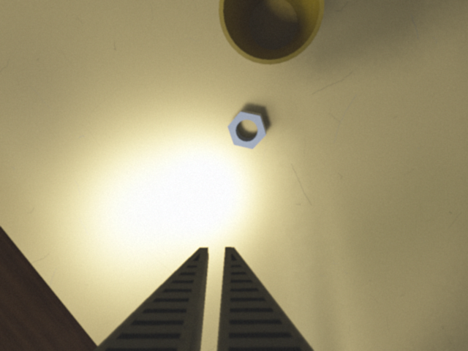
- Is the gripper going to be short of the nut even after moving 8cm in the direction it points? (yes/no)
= yes
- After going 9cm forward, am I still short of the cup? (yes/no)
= yes
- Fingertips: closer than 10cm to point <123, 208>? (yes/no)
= no
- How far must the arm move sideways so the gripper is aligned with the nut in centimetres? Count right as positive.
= +1.8
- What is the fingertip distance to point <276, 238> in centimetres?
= 21.4
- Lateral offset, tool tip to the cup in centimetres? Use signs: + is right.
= +4.0
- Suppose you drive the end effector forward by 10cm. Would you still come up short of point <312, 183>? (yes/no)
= yes
